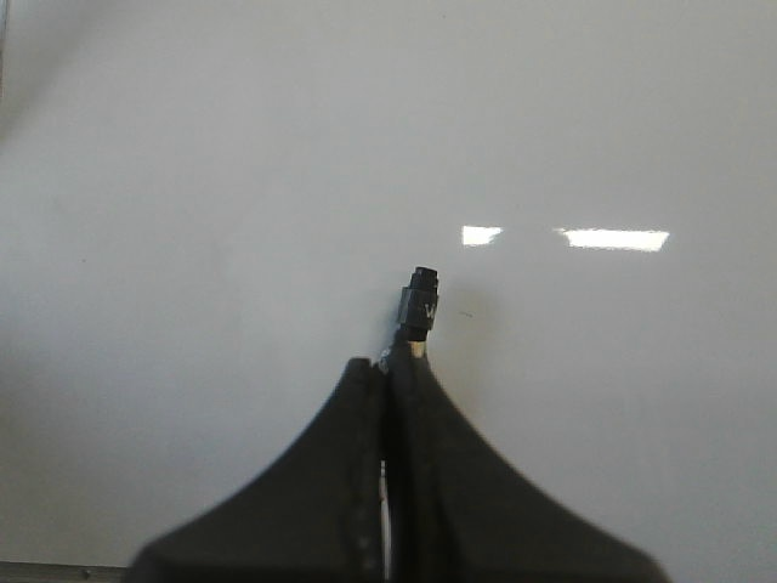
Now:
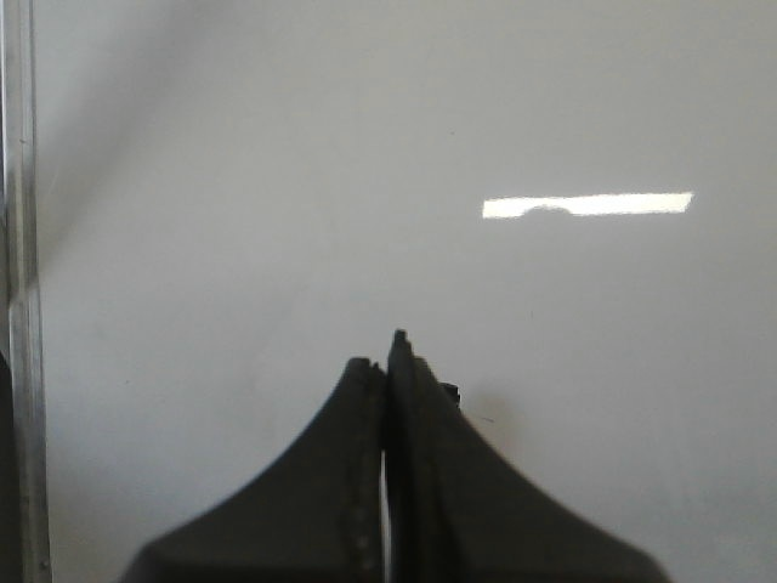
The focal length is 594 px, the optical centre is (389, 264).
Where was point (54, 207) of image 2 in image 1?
[20, 73]
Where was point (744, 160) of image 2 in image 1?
[740, 57]
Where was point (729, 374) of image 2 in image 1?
[720, 274]
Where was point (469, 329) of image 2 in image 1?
[453, 219]
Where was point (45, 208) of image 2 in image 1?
[11, 74]
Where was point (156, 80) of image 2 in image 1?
out of view
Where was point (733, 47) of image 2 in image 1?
out of view
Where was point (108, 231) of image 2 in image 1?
[76, 101]
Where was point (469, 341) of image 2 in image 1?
[452, 232]
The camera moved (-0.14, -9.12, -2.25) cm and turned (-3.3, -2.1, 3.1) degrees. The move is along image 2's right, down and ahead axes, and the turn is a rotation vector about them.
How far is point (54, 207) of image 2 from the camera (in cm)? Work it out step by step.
In image 1: (20, 73)
Lens distortion: small
Without the rotation = (20, 73) rotated by (3.3, 2.1, -3.1) degrees = (32, 59)
Parallax in y = 59 − 207 = -148 px
Pixels from centre = 59 − 264 = -205 px
Depth = (focal length × move down − pixels from centre × move ahead) ÷ parallax = (594 × (-9.12) − (-205) × (-2.25)) ÷ (-148) = (-5417.28 − 461.25) ÷ (-148) = -5878.53 ÷ (-148) = 39.7 cm
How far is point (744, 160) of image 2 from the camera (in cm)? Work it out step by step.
In image 1: (740, 57)
Lens distortion: small
Without the rotation = (740, 57) rotated by (3.3, 2.1, -3.1) degrees = (765, -8)
Parallax in y = -8 − 160 = -168 px
Pixels from centre = -8 − 264 = -272 px
Depth = (focal length × move down − pixels from centre × move ahead) ÷ parallax = (594 × (-9.12) − (-272) × (-2.25)) ÷ (-168) = (-5417.28 − 612) ÷ (-168) = -6029.28 ÷ (-168) = 35.9 cm
